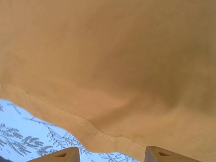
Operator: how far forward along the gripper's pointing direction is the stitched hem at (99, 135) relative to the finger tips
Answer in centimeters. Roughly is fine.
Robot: 6 centimeters.
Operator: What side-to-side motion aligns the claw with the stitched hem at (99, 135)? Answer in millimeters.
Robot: Left 13 millimeters.
